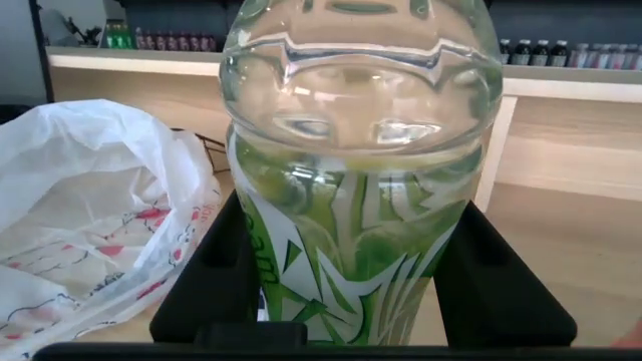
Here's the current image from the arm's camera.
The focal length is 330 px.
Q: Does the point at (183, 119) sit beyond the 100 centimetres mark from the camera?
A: No
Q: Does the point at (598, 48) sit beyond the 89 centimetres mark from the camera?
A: Yes
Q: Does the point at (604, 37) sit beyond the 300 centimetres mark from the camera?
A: No
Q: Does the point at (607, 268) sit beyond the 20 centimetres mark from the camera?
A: Yes
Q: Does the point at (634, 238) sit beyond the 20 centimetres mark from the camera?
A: Yes
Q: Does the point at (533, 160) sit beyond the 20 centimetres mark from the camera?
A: Yes
